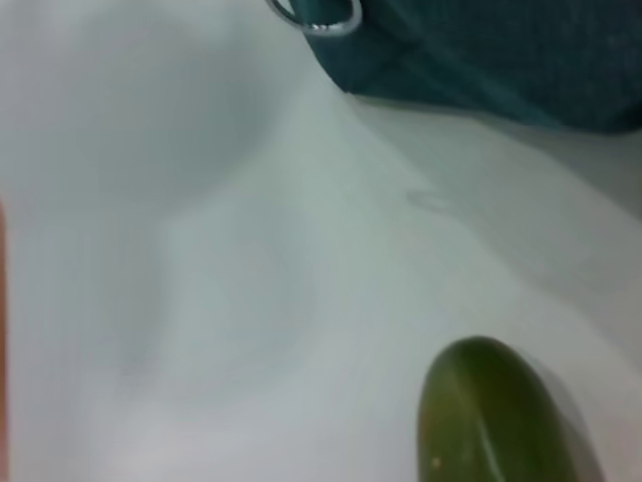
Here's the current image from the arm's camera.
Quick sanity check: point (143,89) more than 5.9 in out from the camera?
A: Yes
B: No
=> A
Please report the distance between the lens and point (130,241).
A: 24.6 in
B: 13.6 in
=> B
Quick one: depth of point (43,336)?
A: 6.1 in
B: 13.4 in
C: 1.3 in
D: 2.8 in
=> B
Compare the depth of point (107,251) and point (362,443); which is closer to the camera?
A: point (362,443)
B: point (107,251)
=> A
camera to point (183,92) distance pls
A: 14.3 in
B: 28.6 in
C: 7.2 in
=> A
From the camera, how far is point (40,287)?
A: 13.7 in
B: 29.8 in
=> A
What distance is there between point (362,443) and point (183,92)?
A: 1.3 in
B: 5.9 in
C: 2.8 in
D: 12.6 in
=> B
